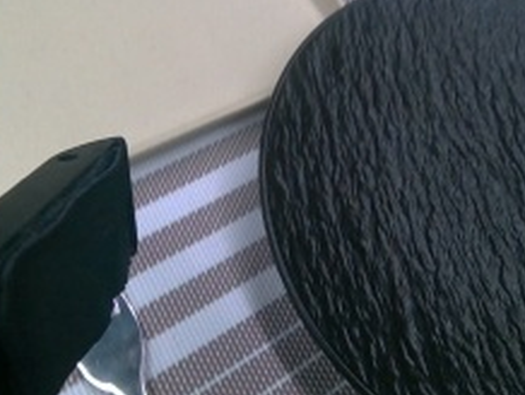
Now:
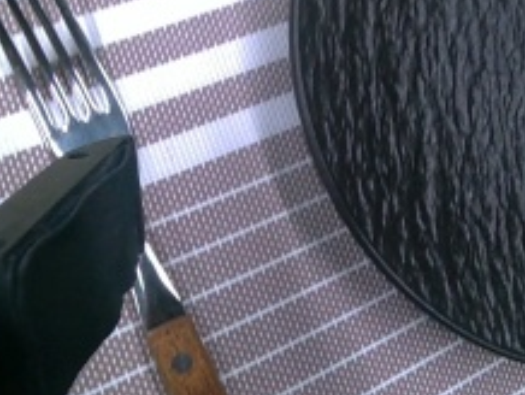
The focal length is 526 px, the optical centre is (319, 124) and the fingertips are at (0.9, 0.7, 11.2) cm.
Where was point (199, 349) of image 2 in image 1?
out of view
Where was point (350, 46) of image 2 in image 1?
[315, 216]
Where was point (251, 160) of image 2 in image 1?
[249, 332]
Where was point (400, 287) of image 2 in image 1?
out of view
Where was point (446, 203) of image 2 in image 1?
[429, 337]
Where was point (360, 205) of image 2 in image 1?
[349, 352]
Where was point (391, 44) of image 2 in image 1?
[350, 207]
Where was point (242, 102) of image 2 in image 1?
[233, 282]
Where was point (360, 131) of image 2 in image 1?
[337, 285]
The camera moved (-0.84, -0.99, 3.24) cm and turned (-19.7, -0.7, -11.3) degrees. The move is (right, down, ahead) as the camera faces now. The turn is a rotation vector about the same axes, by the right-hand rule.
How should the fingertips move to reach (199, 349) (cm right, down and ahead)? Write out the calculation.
Match in image 1: out of view, so can't triangulate
Estimated depth: about 14.7 cm
Right of the camera = (x - centre x) * depth / focal length = (199 - 319) * 14.7 / 526 = -3.4 cm
Down from the camera = (y - centre y) * depth / focal length = (349 - 124) * 14.7 / 526 = 6.3 cm
From the fingertips = (right, down, depth) - fingertips = (-3.4, 6.3, 14.7) - (0.9, 0.7, 11.2) = (-4.3, 5.6, 3.5) cm
Between the fingers? no
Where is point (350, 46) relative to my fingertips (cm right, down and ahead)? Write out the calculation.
Match in image 1: (315, 216)
Lens distortion: small
Corrected for the turn = (315, 216) rotated by (19.7, 0.7, 11.3) degrees = (321, 33)
Parallax in x = 321 - 350 = -29 px
Pixels from centre = 321 - 319 = 2 px
Depth = (focal length * move right - pixels from centre * move ahead) / parallax = (526 * (-0.84) - 2 * 3.24) / (-29) = (-441.84 - 6.48) / (-29) = -448.32 / (-29) = 15.5 cm
Right of the camera = (x - centre x) * depth / focal length = (350 - 319) * 15.5 / 526 = 0.9 cm
Down from the camera = (y - centre y) * depth / focal length = (46 - 124) * 15.5 / 526 = -2.3 cm
From the fingertips = (right, down, depth) - fingertips = (0.9, -2.3, 15.5) - (0.9, 0.7, 11.2) = (0.0, -3.0, 4.3) cm
Between the fingers? no
